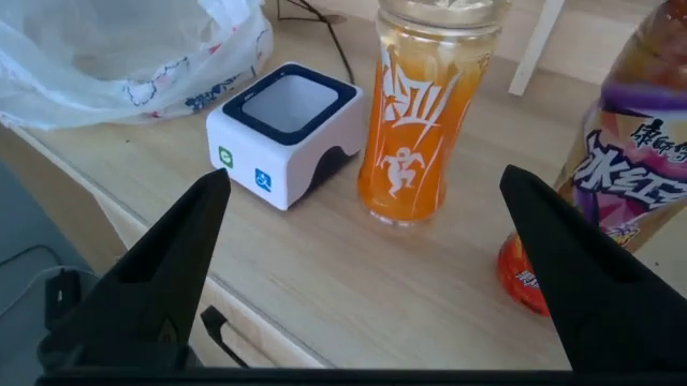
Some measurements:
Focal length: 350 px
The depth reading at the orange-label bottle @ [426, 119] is 20.8 centimeters.
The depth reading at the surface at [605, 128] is 15.9 centimeters.
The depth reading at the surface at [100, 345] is 6.1 centimeters.
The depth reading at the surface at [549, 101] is 44.3 centimeters.
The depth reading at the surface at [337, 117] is 29.2 centimeters.
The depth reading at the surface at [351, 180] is 33.6 centimeters.
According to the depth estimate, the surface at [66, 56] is 46.6 centimeters from the camera.
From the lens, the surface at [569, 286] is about 8.5 centimeters away.
